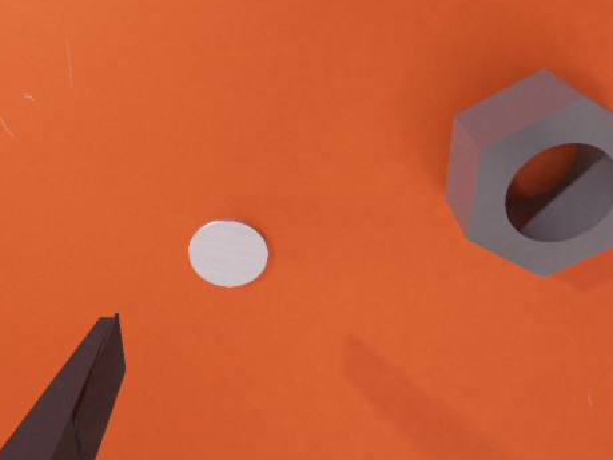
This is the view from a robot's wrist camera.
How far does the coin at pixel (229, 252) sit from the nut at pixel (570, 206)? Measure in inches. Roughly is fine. roughly 3 inches
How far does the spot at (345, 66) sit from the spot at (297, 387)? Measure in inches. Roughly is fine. roughly 4 inches
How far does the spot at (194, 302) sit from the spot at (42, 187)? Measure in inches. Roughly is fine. roughly 2 inches
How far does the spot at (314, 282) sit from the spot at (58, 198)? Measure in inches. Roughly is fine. roughly 3 inches
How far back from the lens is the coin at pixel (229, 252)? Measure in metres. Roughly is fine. It's about 0.16 metres away.
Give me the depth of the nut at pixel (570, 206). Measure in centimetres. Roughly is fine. Roughly 15 centimetres.
